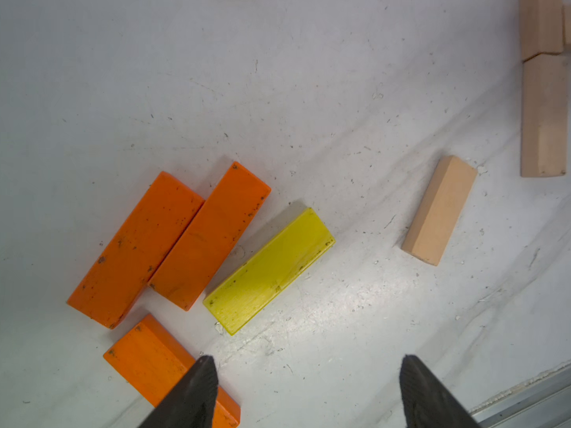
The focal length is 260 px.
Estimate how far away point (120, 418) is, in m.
0.170
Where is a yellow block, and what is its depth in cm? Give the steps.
Location: (293, 250)
Edges: (216, 318), (323, 223)
Apparent span = sqrt((323 - 216)**2 + (318 - 223)**2) = 143 px
Actual span ~ 8.9 cm
Depth = focal length * actual span / apparent span = 260 * 8.9 / 143 = 16.2 cm
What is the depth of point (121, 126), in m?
0.162
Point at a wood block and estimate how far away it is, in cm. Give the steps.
Location: (444, 198)
Edges: (418, 258), (461, 160)
Apparent span = sqrt((461 - 418)**2 + (258 - 160)**2) = 107 px
Actual span ~ 7.5 cm
Depth = focal length * actual span / apparent span = 260 * 7.5 / 107 = 18.2 cm
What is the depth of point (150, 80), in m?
0.163
